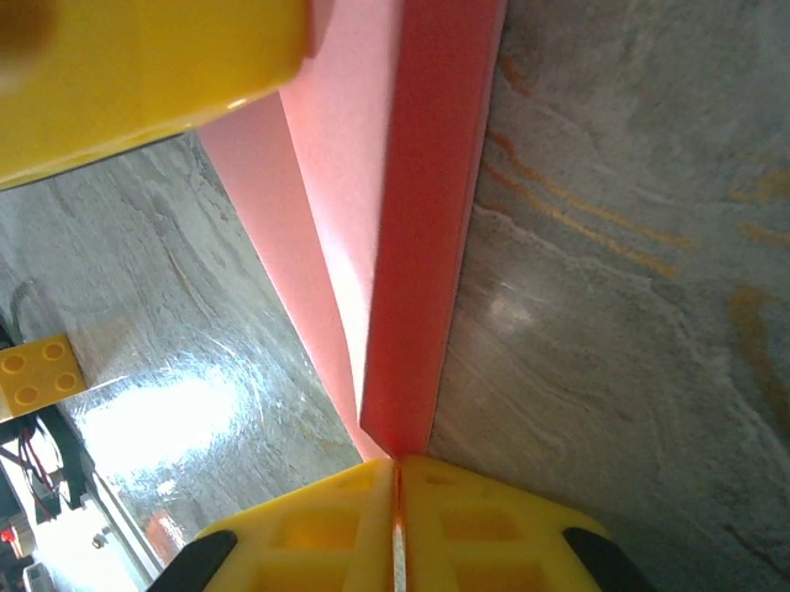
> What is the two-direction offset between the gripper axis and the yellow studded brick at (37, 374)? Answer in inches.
left 6.8, down 2.3
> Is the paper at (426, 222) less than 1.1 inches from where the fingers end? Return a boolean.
False
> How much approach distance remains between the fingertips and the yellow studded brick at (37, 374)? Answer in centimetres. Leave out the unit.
12.2
